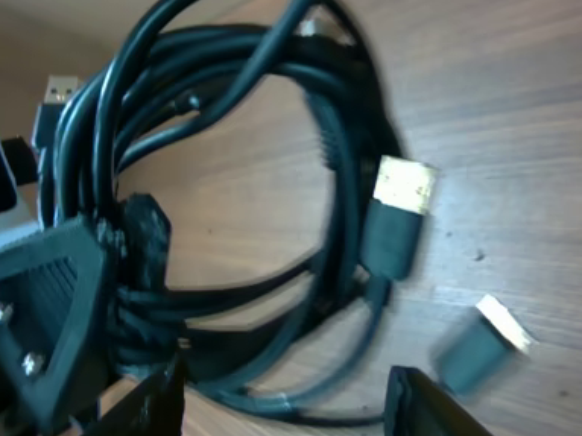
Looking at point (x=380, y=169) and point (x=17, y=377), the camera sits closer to point (x=380, y=169).
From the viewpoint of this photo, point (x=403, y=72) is 464 millimeters away.
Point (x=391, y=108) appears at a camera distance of 467 millimeters.
